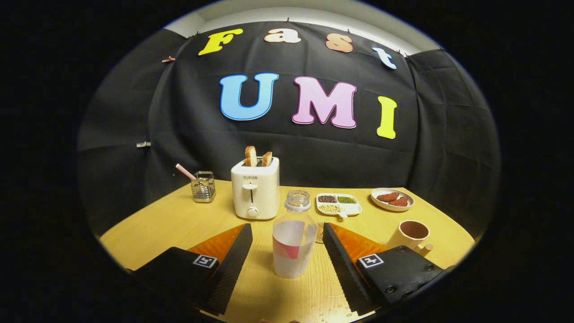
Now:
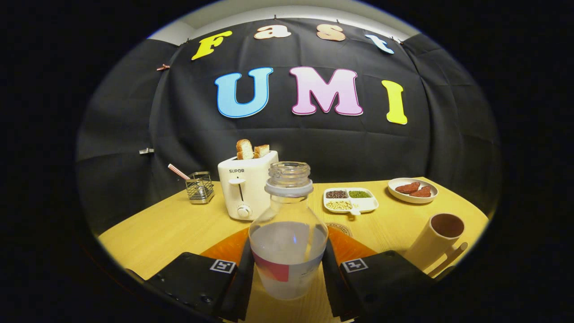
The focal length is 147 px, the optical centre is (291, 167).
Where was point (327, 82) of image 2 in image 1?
[328, 95]
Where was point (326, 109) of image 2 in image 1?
[323, 120]
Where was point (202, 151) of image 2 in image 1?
[201, 150]
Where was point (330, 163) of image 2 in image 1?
[321, 169]
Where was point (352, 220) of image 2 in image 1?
[340, 221]
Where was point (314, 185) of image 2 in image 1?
[308, 190]
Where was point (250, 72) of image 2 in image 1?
[256, 76]
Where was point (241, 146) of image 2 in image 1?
[249, 153]
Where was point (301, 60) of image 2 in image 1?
[306, 69]
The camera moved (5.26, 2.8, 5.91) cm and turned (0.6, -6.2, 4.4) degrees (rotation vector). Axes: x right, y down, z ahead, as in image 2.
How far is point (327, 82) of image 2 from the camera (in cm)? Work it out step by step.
Same point in image 1: (328, 95)
Lens distortion: too large to triangulate
Estimated depth ≈ 57.8 cm
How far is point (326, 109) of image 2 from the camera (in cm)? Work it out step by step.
Same point in image 1: (323, 120)
Lens distortion: too large to triangulate
Estimated depth ≈ 60.5 cm
